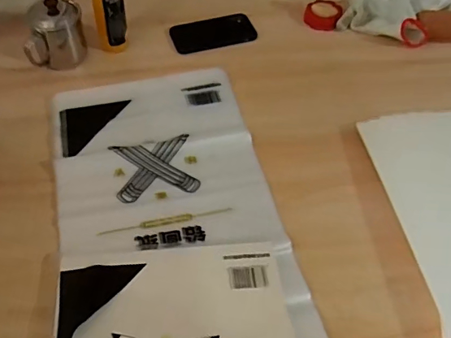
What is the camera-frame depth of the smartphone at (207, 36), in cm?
82.7
